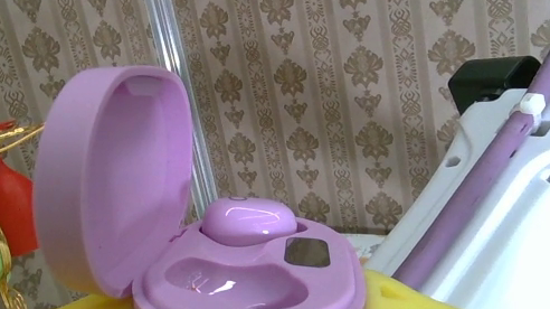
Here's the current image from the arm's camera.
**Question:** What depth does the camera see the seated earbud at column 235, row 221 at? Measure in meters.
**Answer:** 0.088 m.

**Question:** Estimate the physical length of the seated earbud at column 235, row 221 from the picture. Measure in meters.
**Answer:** 0.020 m.

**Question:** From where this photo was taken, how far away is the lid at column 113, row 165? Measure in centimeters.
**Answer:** 8.2 cm.

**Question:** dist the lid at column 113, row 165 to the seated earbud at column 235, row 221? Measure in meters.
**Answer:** 0.026 m.

